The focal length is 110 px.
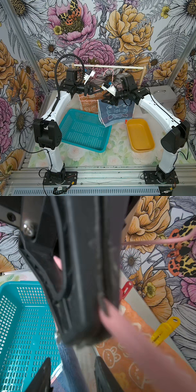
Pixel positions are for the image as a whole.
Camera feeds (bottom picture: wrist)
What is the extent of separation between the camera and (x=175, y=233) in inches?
16.20

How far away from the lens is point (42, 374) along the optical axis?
0.213 ft

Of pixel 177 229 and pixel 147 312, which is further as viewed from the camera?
pixel 147 312

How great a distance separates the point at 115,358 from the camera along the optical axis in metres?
0.318

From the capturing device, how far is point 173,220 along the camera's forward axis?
41.0 cm

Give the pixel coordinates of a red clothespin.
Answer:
[125,290]

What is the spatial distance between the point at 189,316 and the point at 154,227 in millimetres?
310

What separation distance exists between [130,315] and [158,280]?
0.339 meters

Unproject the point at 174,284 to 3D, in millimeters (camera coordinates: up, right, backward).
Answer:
(27, 250, -446)

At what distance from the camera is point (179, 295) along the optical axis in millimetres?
439

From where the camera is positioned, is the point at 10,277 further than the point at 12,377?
Yes

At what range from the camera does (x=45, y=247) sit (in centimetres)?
6.8

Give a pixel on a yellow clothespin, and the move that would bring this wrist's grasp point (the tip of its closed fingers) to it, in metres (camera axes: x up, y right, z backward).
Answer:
(163, 330), offset (0.009, 0.105, -0.077)

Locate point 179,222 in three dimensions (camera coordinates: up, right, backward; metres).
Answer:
(0.195, 0.232, -0.397)

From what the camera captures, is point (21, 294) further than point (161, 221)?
No

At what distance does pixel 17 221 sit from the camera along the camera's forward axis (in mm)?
75

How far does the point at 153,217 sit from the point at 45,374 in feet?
1.807

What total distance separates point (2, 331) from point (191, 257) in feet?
2.023

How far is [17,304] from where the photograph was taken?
375mm
